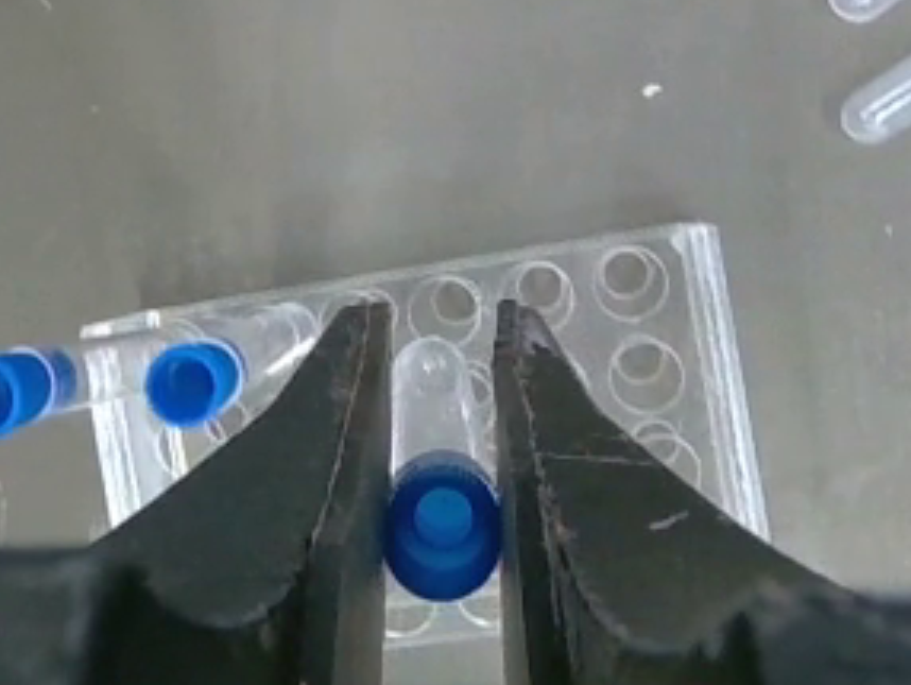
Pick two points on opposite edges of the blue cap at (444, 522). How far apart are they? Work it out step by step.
Actual size ≈ 1.4 cm
Edge pixels: (444, 454), (444, 600)
Size in the image = 600 - 454 = 146 px
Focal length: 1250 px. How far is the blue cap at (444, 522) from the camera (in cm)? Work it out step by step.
Distance = focal length · actual size / size in the image = 1250 · 1.4 / 146 = 12.0 cm
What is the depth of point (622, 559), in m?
0.075
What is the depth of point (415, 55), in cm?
28.6
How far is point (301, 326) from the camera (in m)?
0.277
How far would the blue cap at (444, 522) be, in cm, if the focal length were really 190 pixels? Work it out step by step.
Distance = focal length · actual size / size in the image = 190 · 1.4 / 146 = 1.8 cm
